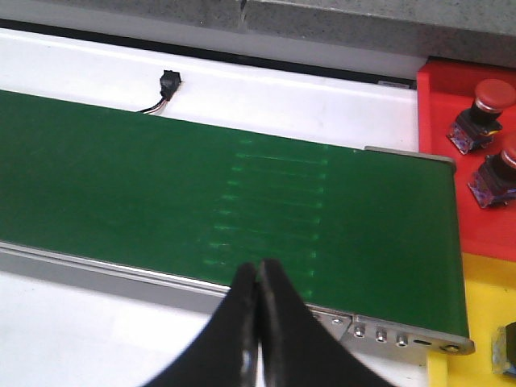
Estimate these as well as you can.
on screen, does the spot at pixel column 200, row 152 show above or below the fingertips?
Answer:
Above.
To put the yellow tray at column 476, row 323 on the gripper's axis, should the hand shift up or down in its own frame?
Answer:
Down.
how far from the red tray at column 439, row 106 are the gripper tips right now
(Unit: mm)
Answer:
Approximately 441 mm.
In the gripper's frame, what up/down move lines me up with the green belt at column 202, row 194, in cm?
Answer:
Down: 5.1 cm.
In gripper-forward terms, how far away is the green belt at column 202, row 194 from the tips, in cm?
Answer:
Approximately 20.4 cm.
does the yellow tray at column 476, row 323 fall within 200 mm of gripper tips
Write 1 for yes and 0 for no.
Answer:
0
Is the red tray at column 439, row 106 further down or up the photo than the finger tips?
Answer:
Up.
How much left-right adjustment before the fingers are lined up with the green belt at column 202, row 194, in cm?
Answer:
Left: 4.6 cm.
